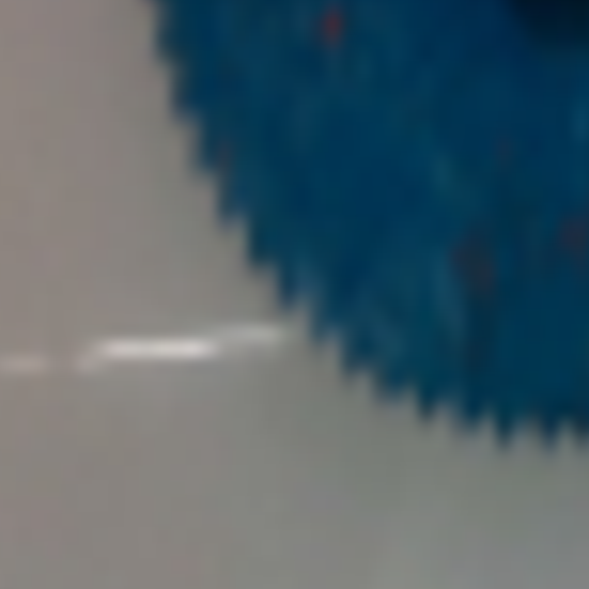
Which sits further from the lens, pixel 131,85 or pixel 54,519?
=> pixel 54,519
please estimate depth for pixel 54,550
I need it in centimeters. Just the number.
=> 33.2
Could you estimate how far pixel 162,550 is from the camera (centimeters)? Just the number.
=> 32.6
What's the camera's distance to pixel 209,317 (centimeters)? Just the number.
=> 29.9
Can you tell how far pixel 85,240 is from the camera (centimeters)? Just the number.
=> 29.9
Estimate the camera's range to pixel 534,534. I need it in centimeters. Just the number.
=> 30.2
